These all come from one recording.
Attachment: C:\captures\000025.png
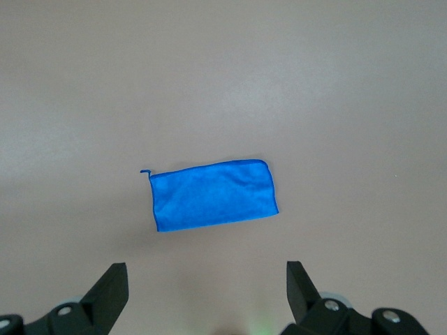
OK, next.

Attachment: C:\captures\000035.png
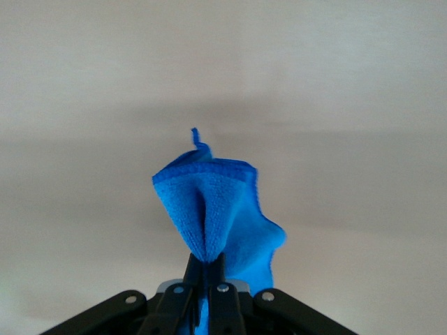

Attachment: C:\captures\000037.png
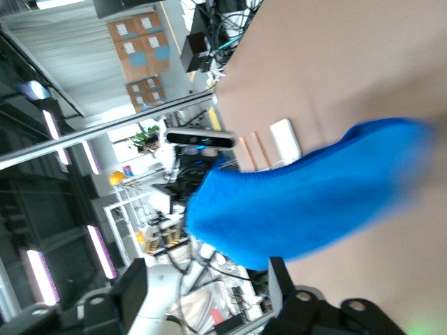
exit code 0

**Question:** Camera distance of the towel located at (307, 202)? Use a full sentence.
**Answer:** The depth of the towel located at (307, 202) is 27.4 centimetres.

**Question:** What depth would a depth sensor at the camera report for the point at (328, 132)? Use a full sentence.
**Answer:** From where the picture was taken, the point at (328, 132) is about 66.7 centimetres away.

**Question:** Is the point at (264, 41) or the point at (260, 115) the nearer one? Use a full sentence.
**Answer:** Between the point at (264, 41) and the point at (260, 115), the one closer to the camera is the point at (264, 41).

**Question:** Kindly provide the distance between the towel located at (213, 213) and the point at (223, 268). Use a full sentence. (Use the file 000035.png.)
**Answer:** distance from the towel located at (213, 213) to the point at (223, 268) is roughly 2.9 centimetres

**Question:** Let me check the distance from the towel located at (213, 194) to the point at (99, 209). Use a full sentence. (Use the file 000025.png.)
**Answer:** Going straight from the towel located at (213, 194) to the point at (99, 209) covers 28.5 centimetres.

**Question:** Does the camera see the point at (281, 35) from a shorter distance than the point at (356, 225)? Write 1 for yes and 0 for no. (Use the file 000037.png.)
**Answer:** 0

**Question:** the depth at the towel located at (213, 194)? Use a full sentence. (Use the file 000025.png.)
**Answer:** Measured from the camera, the towel located at (213, 194) is 65.4 centimetres away.

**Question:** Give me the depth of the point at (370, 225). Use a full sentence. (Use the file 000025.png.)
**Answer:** From the look of it, the point at (370, 225) is 65.5 centimetres from the camera.

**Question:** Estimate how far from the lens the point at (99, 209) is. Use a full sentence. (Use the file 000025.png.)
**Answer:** Measured from the camera, the point at (99, 209) is 66.9 centimetres away.

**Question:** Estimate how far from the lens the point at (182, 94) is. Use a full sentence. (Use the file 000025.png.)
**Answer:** From the lens, the point at (182, 94) is about 63.1 centimetres away.

